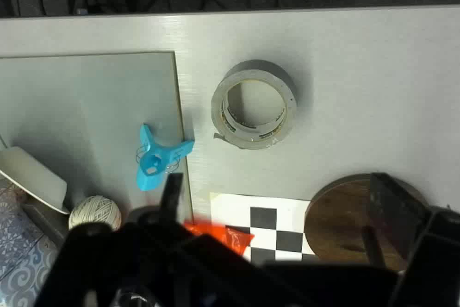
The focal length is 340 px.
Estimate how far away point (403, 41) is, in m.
0.380
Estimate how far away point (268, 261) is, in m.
0.560
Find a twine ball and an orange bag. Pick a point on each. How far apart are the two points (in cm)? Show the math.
Twine ball: pixel (96, 210), depth ≈ 53.5 cm
Orange bag: pixel (234, 239), depth ≈ 54.8 cm
Offset across the image ≈ 22.4 cm
Depth offset = 54.8 - 53.5 = 1.3 cm
Straight-line distance = sqrt(offset across the image^2 + depth offset^2) = sqrt(22.4^2 + 1.3^2) = 22.4 cm
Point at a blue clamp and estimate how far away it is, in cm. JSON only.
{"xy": [160, 155], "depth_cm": 44.2}
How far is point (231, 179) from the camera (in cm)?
51.2
